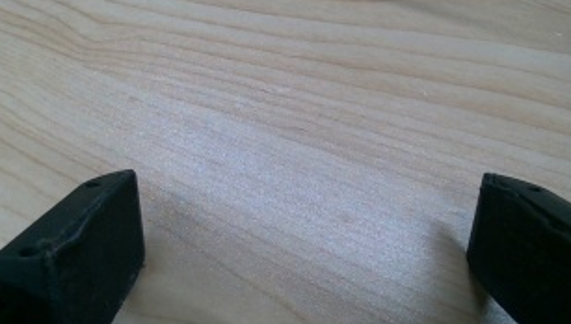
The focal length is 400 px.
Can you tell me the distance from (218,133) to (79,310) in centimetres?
6.6

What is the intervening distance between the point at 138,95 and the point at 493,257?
105mm

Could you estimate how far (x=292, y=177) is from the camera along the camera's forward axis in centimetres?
11.2

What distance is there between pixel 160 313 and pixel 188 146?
46 millimetres

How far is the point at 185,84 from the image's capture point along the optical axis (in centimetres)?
12.6

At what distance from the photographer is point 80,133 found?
11.6cm

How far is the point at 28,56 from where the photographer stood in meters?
0.13

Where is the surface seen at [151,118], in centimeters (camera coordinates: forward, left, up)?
(12.0, 4.0, 1.3)

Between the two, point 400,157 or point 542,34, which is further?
point 542,34

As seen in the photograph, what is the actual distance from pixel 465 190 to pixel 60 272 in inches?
3.93

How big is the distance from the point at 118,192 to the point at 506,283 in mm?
79

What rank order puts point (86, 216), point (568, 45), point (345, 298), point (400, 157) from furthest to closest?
point (568, 45) → point (400, 157) → point (345, 298) → point (86, 216)

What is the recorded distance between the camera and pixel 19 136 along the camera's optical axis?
11.4 cm

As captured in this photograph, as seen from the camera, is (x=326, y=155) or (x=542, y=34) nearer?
(x=326, y=155)

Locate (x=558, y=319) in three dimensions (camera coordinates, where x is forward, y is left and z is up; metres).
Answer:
(0.068, -0.046, -0.027)

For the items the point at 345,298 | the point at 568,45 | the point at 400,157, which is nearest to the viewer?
the point at 345,298

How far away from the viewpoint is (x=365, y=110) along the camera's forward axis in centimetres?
12.4

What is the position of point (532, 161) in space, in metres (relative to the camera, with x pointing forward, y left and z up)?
(0.118, -0.071, 0.000)

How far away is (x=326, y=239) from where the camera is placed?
0.10m

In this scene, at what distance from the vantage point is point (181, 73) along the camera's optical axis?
12.8cm

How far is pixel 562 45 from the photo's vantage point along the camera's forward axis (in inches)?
5.53
